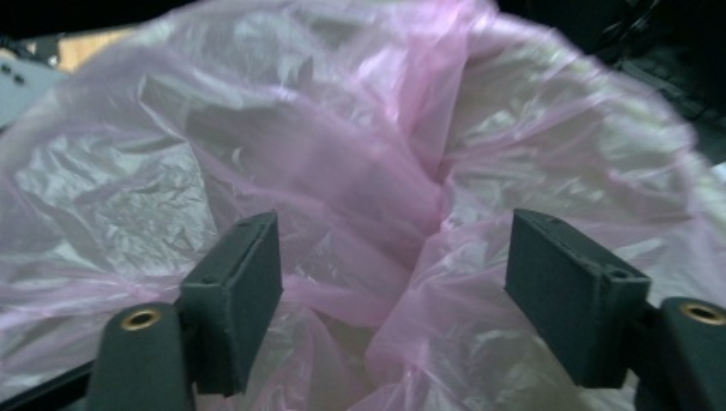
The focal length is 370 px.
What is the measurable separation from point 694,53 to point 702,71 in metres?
0.098

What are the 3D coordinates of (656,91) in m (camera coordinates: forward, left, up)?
(1.488, -1.186, 0.459)

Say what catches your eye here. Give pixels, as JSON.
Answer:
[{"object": "pink bag", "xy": [377, 197]}]

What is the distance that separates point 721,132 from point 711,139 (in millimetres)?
74

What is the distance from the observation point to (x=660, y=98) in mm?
1462

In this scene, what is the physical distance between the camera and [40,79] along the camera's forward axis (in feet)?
0.808

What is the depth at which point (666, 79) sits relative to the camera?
60.35 inches

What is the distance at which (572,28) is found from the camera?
1.340m

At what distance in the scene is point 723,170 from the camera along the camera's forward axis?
1257mm

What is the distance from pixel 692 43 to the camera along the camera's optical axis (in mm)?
1475

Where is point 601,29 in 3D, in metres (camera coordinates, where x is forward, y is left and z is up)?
(1.319, -0.856, 0.627)

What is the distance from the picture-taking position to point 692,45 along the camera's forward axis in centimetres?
147.5

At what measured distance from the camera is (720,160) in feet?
4.348
